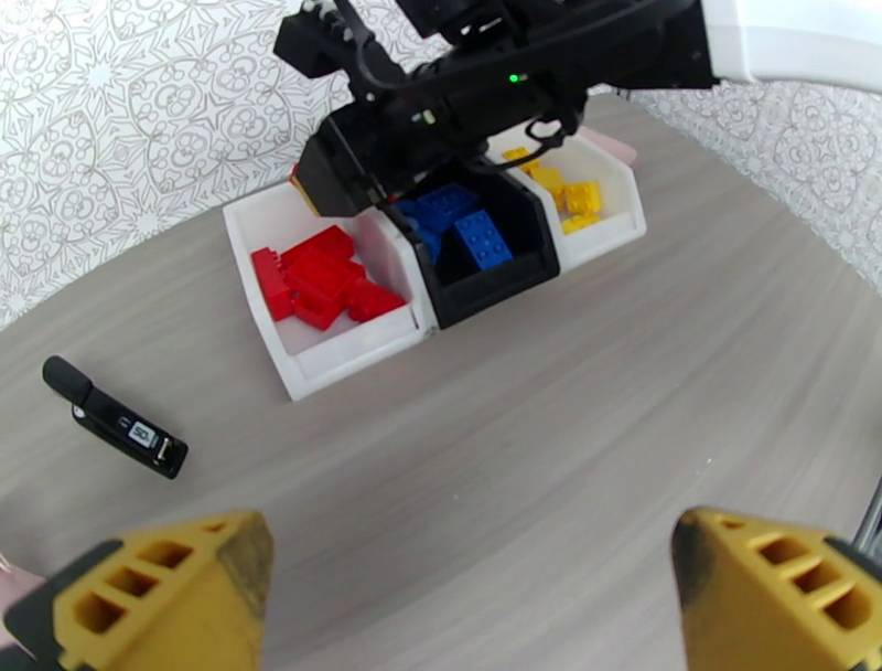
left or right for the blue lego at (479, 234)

Right.

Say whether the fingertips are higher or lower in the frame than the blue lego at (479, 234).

Lower.

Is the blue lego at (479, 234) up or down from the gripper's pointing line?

Down.

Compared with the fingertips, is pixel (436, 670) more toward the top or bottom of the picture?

Bottom.

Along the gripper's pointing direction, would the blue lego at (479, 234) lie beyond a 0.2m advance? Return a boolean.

True

